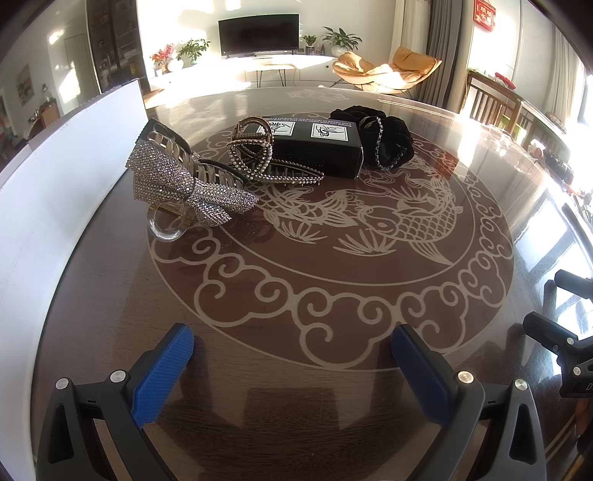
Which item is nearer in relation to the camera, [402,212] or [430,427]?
[430,427]

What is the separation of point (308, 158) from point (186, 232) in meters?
0.111

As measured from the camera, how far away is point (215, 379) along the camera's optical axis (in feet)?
0.307

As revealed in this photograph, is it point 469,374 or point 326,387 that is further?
point 326,387

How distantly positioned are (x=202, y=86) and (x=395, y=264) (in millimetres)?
3030

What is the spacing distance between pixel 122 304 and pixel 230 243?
84 mm

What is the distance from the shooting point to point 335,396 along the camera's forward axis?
0.296ft

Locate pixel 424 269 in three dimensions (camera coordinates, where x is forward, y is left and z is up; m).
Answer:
(0.137, -0.084, -0.018)

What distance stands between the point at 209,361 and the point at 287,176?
0.140 meters

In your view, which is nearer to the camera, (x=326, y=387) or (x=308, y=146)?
(x=326, y=387)

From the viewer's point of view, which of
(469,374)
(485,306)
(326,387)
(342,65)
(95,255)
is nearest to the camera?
(469,374)

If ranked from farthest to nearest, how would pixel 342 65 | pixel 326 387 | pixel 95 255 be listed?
pixel 342 65
pixel 95 255
pixel 326 387

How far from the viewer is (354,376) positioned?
96 millimetres

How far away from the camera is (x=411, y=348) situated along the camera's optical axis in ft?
0.276

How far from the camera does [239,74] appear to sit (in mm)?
2148

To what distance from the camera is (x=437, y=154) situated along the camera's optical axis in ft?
0.824

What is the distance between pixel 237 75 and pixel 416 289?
2.907 meters

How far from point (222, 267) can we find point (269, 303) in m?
0.038

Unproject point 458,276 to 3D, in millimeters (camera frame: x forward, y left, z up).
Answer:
(133, -112, -23)

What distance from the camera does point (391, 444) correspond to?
0.072 m

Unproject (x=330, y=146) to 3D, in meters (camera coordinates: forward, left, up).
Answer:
(0.175, -0.027, 0.075)

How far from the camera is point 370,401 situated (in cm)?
8.8

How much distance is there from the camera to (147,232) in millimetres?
155
